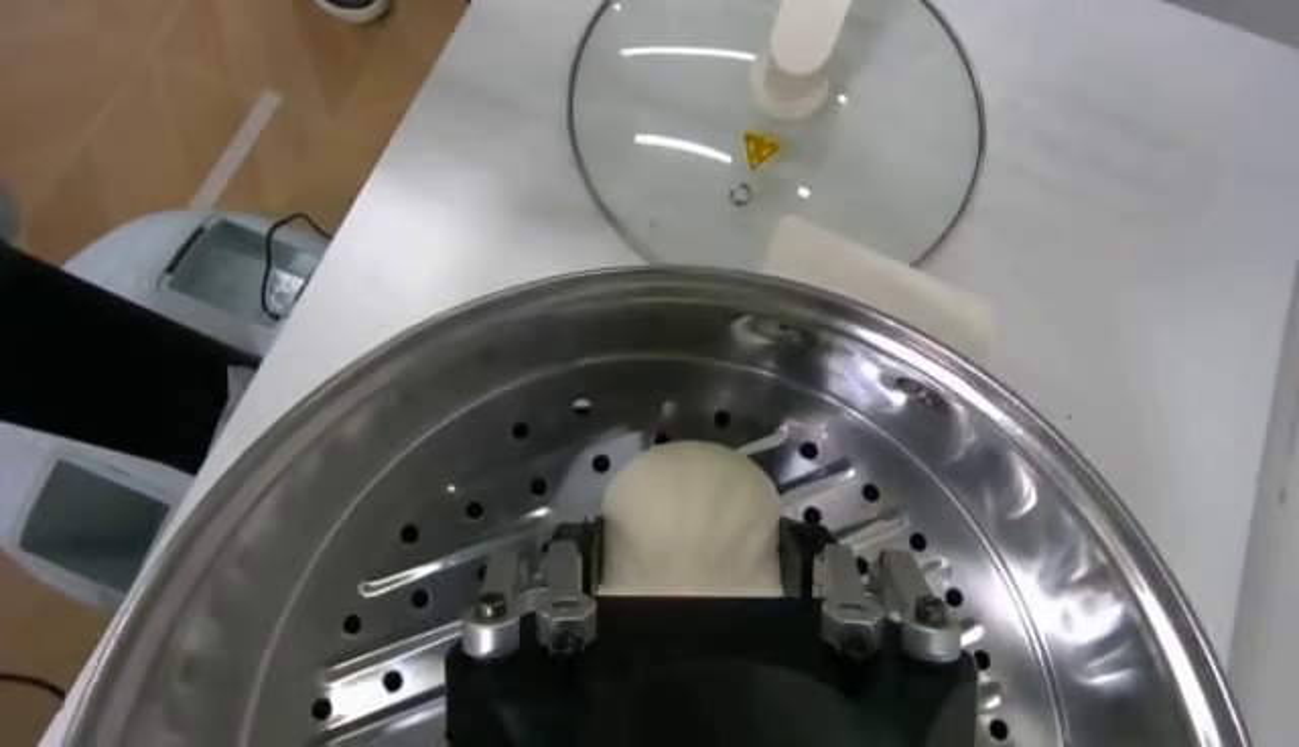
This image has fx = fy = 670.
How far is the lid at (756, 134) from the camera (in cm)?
45.7
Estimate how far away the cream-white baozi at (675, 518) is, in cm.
23.7
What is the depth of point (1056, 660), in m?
0.219
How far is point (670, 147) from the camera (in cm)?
44.1
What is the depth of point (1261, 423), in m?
0.424
